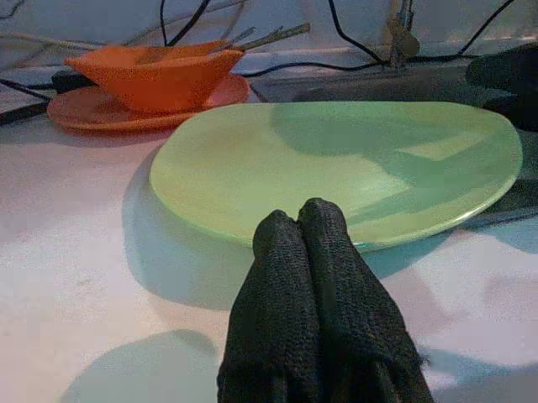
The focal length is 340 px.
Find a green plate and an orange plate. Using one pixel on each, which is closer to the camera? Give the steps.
Green plate: pixel (408, 170), depth ≈ 22.2 cm
Orange plate: pixel (94, 109), depth ≈ 37.1 cm
Depths: 22.2 < 37.1
Closer to the camera: green plate
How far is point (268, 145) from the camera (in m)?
0.263
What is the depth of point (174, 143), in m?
0.254
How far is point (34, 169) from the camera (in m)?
0.266
